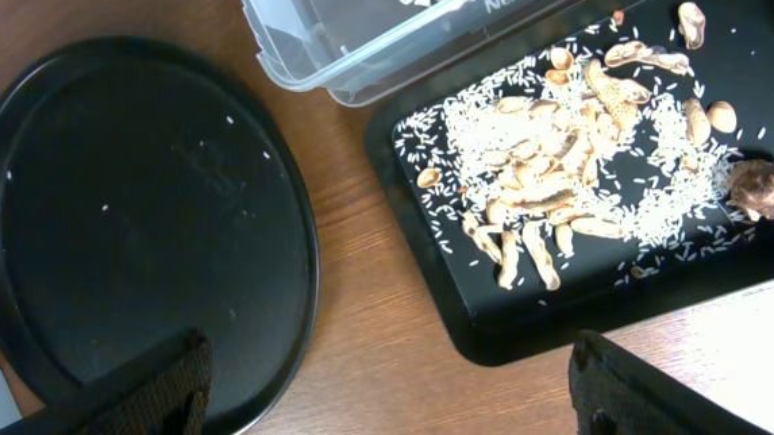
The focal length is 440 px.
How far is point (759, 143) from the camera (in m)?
0.265
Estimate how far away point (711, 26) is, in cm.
26.7
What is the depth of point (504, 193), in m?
0.304
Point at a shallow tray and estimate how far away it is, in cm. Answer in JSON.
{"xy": [513, 324], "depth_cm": 31.3}
